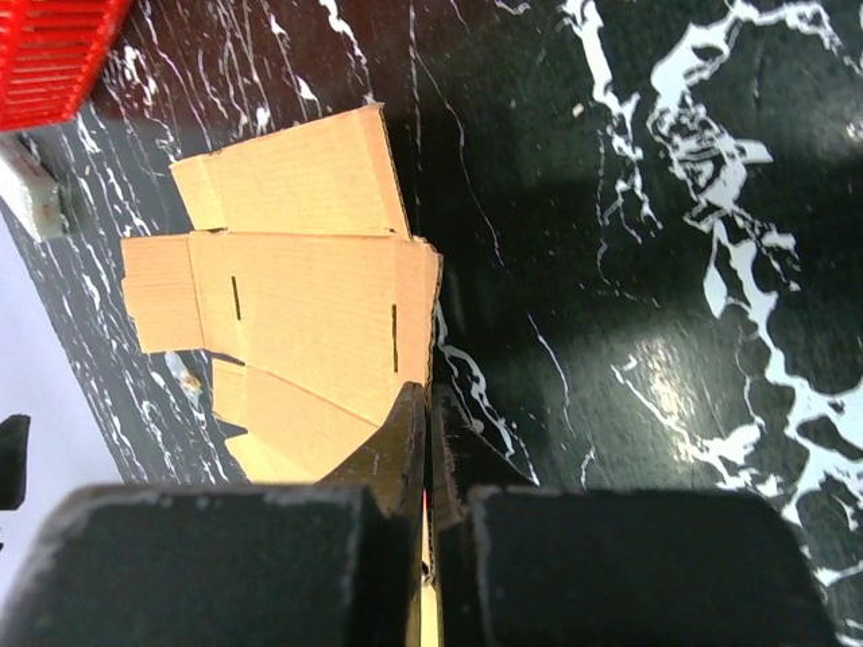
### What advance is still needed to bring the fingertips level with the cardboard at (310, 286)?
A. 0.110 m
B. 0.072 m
A.

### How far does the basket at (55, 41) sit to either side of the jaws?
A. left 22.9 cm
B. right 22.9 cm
A.

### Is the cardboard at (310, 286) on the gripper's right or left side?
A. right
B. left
B.

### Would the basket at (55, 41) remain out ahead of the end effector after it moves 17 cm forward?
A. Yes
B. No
A.

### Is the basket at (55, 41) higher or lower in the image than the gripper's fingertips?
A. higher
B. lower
A.

